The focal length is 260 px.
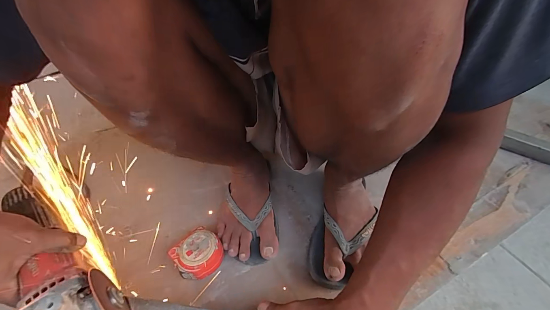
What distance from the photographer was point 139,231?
19.82 inches

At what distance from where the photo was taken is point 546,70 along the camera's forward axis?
0.202 metres

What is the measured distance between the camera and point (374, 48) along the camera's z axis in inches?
5.19

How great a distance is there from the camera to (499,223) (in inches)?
18.80

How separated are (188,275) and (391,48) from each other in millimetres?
423

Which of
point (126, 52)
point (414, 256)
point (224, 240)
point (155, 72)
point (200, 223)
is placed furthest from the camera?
point (200, 223)

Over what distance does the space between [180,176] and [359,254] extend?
0.419 meters

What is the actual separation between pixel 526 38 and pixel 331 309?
0.996 ft

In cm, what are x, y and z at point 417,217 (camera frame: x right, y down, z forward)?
(14.4, 6.3, 26.4)

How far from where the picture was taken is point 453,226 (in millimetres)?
260

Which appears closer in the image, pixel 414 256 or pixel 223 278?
pixel 414 256

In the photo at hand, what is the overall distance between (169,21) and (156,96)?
0.059 metres

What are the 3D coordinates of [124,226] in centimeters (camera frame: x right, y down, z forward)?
(-29.2, 13.9, 50.8)

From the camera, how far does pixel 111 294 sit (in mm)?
306

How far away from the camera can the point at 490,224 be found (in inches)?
18.70

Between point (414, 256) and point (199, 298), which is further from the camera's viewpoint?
point (199, 298)

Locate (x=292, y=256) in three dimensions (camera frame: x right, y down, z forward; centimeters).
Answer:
(3.0, 17.5, 45.0)

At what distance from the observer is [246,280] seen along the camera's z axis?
425 millimetres

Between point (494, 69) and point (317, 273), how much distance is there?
0.331 metres

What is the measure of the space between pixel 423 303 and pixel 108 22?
1.675 ft

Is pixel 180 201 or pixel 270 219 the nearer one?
pixel 270 219

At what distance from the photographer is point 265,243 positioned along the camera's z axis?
435 millimetres

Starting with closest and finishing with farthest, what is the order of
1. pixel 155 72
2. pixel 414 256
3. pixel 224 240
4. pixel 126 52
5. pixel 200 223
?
pixel 126 52 < pixel 155 72 < pixel 414 256 < pixel 224 240 < pixel 200 223
